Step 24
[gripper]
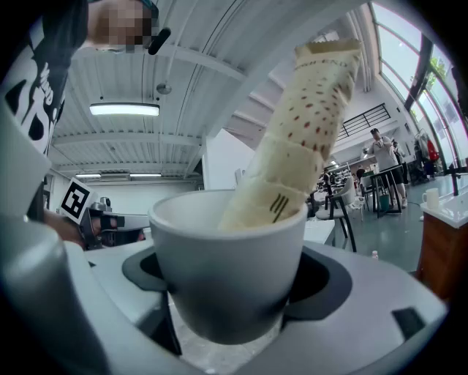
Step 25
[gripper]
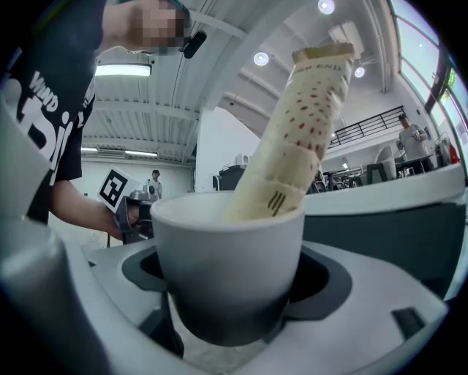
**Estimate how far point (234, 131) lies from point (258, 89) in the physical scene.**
11.6 feet

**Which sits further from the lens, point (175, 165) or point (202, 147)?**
Point (175, 165)

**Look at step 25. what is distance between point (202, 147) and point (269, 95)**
18.7 feet

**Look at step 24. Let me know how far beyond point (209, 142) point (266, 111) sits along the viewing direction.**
11.9 feet

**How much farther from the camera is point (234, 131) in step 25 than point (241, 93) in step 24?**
6.5 feet

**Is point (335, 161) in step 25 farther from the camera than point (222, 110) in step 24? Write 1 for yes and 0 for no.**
1

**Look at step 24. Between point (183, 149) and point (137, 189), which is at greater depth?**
Point (137, 189)

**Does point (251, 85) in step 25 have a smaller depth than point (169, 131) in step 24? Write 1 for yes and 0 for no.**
0

